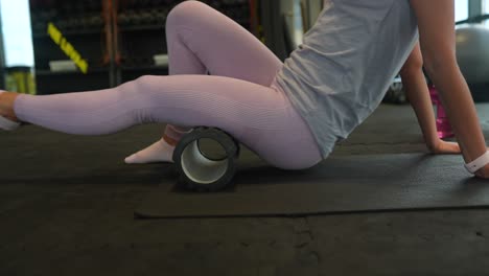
**Quick check: width of the foam roller at (205, 163)? Give it in m. Answer in JSON.**
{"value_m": 0.14}

**How far is the foam roller at (205, 163) from where the picture was taken? Give it in m. Answer in JSON.**
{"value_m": 1.60}

